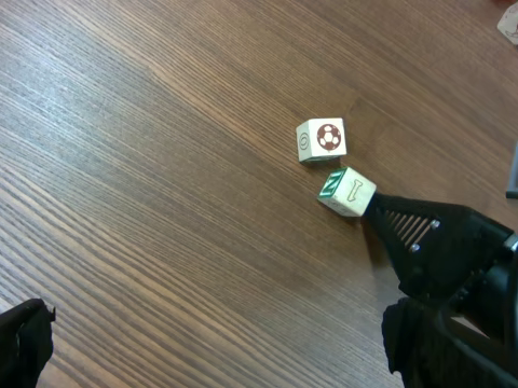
The lateral offset of the small green-printed cube at (x=348, y=190) from the gripper fingertips is 100 mm to the right.
Distance from the fingertips to the soccer-ball cube at (x=322, y=141): 213 mm.
Along the tool axis, the small green-printed cube at (x=348, y=190) sits beyond the tool tip by 182 mm.
